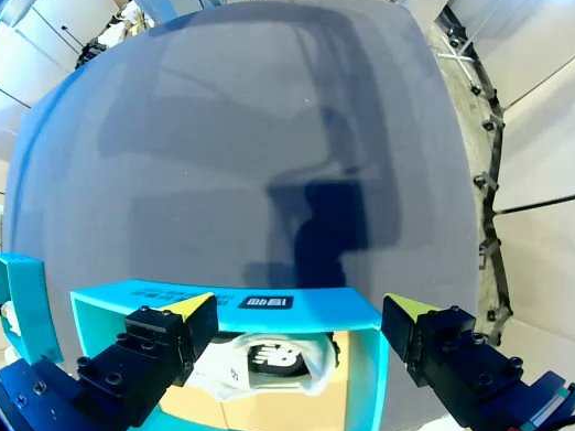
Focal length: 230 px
The estimated depth of pixel 128,169 from the camera is 35.3 cm.
Measured from the camera, the closer of pixel 384,194 and pixel 142,92 is pixel 384,194.
The distance from pixel 199,229 to pixel 328,175 is 20.5 cm.
In camera coordinates, pixel 456,150 has a depth of 31.6 cm.
